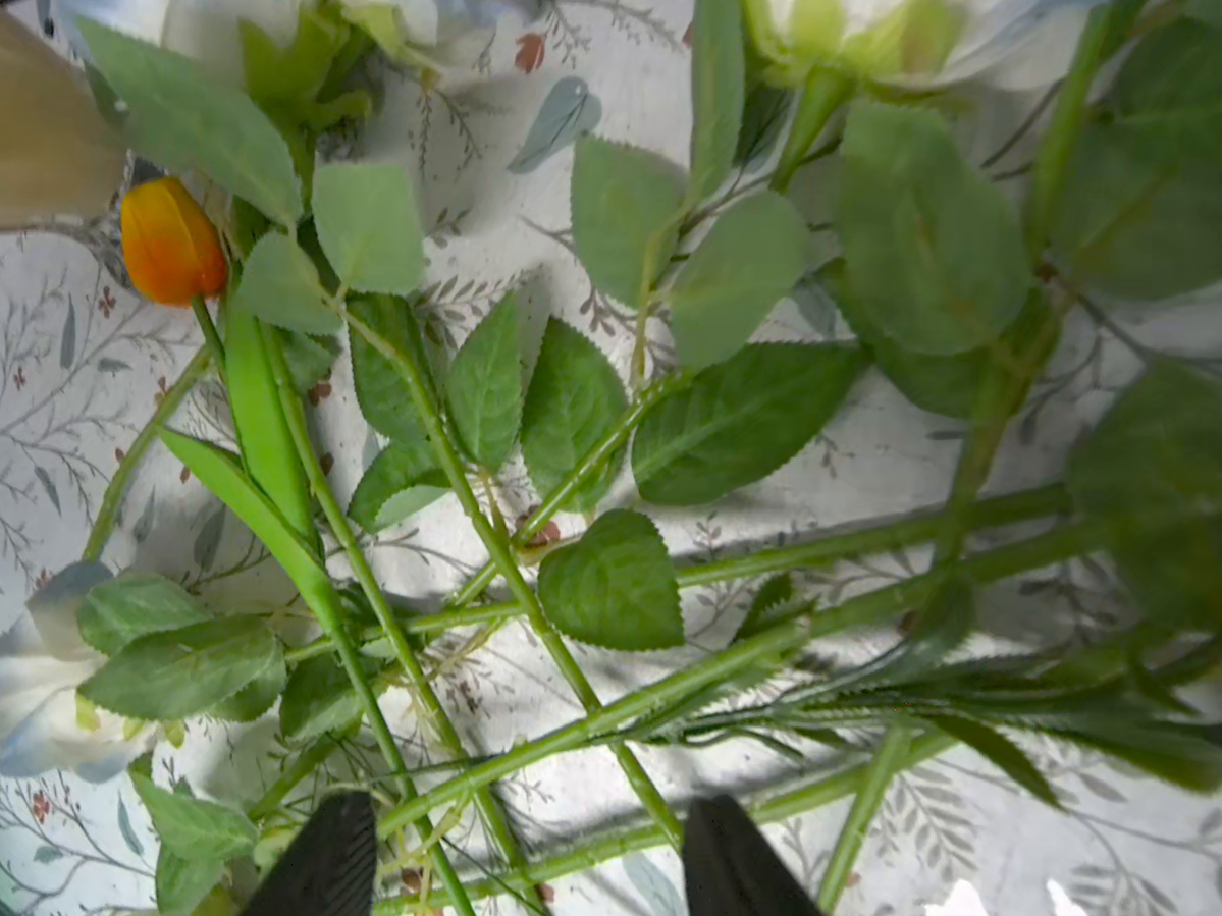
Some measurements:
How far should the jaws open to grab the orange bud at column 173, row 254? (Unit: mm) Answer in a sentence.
The real-world width of the orange bud at column 173, row 254 is close to 32 mm.
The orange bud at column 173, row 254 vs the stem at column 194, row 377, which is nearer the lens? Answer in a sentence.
Of the orange bud at column 173, row 254 and the stem at column 194, row 377, the camera is closer to the orange bud.
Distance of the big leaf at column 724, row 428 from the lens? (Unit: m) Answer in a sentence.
The estimated depth of the big leaf at column 724, row 428 from the camera is 0.165 m.
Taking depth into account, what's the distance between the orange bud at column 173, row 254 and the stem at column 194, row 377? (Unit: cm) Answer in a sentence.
Going straight from the orange bud at column 173, row 254 to the stem at column 194, row 377 covers 5.9 cm.
